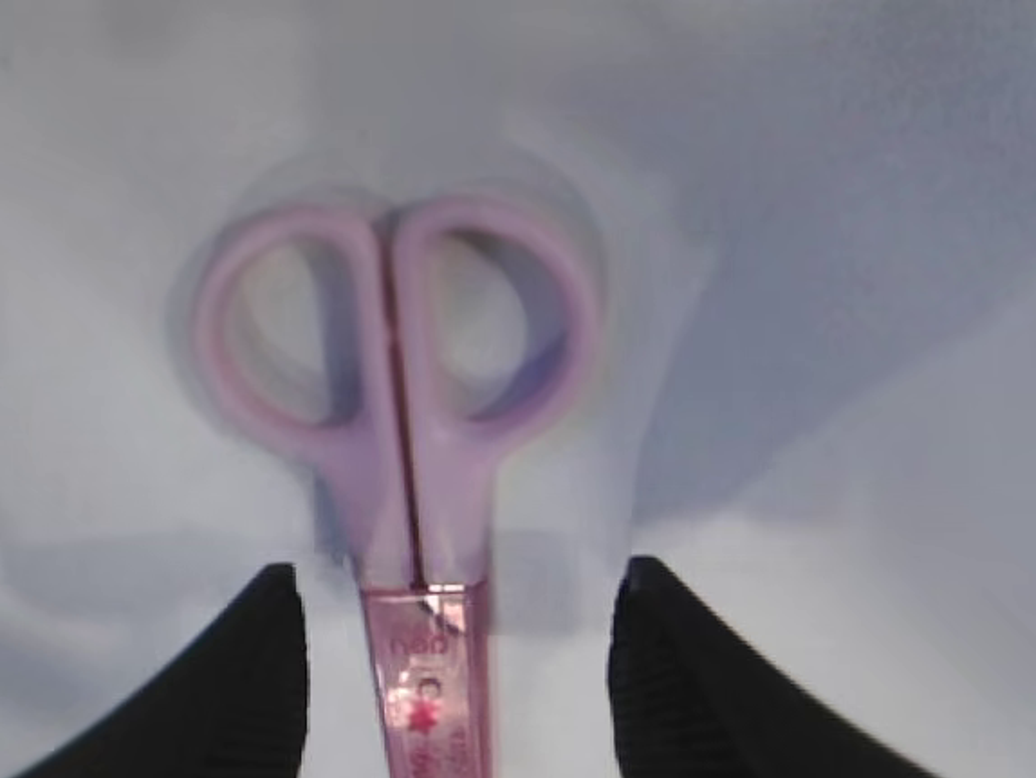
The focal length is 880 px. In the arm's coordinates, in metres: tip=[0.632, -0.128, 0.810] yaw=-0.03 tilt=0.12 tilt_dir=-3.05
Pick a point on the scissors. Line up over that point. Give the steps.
Scissors: at (401, 453)
Going straight down, the gripper lands at: (457, 560)
Offset right in the picture ~ -0.008 m
Offset up in the picture ~ 0.017 m
Picture right, in the arm's axes = (cos(yaw), sin(yaw)) = (cos(-0.03), sin(-0.03)) = (1.000, -0.030)
Picture up, in the arm's axes = (-sin(yaw), cos(yaw)) = (0.030, 1.000)
Move = offset right * picture right + offset up * picture up = -0.008 * (1.000, -0.030) + 0.017 * (0.030, 1.000) = (-0.007, 0.017) m
Goal = tip + move = (0.632, -0.128) + (-0.007, 0.017) = (0.625, -0.111) m
Length of the move = sqrt((-0.007)**2 + 0.017**2) = 0.018 m
Lined up to begin with (within 0.02 m)? 0.018 < 0.02, so yes
